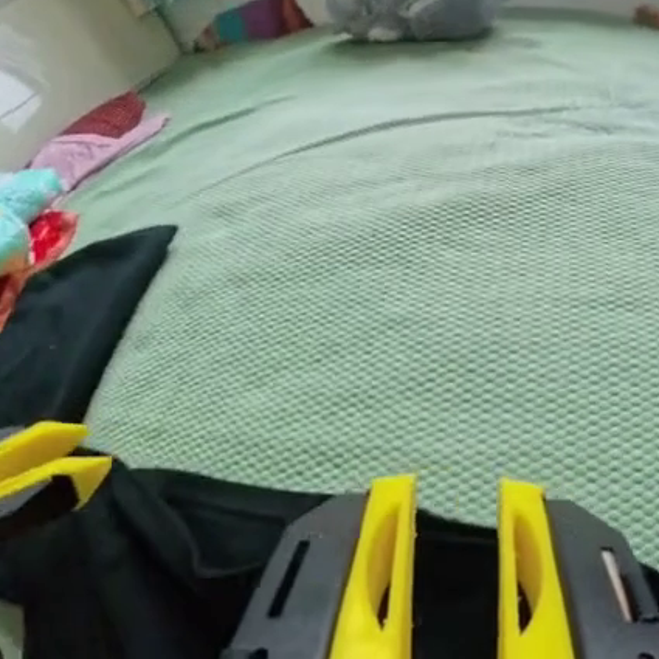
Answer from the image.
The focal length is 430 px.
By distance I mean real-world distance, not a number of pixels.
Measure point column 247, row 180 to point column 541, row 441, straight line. 482 mm
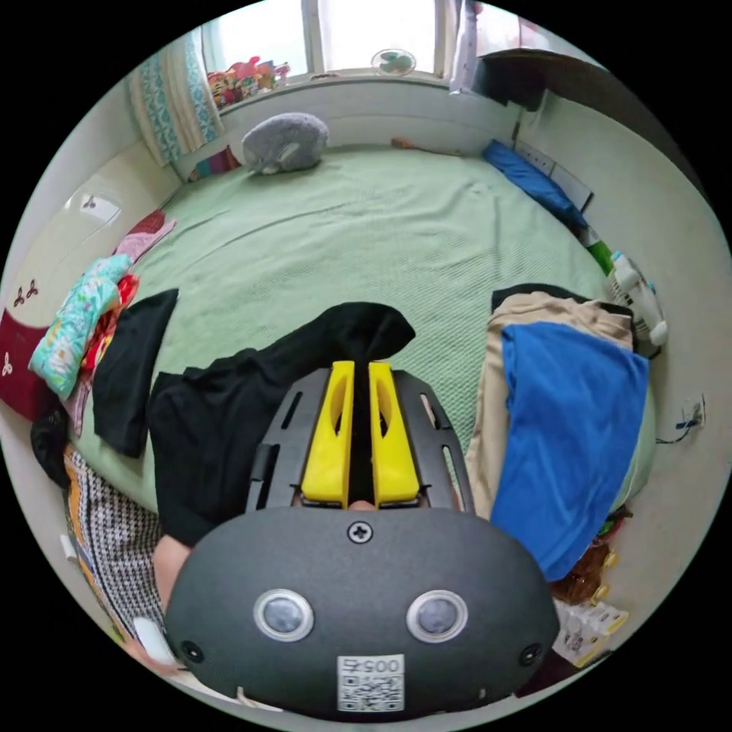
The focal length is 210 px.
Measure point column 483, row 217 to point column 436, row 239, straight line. 226 mm
